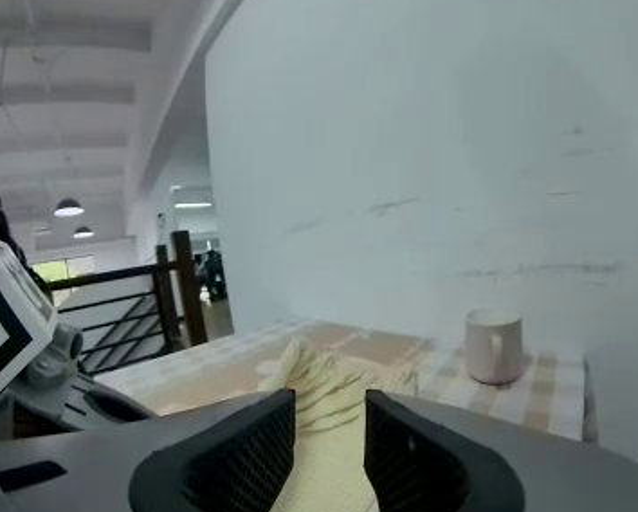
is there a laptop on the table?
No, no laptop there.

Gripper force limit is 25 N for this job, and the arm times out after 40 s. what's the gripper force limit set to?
25 N

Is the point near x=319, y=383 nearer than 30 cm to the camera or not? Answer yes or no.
No

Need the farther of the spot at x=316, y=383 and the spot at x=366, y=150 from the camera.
The spot at x=366, y=150, I'd say.

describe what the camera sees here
A black two-jaw gripper faces a crumpled pale yellow cloth on a table with a checkered covering, with a light-colored mug to the right, a white wall behind and a railing to the left.

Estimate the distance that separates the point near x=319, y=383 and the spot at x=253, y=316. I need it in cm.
Estimated: 77.6 cm.

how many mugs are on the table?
There is one mug on the table.

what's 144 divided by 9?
144 divided by 9 is 16.

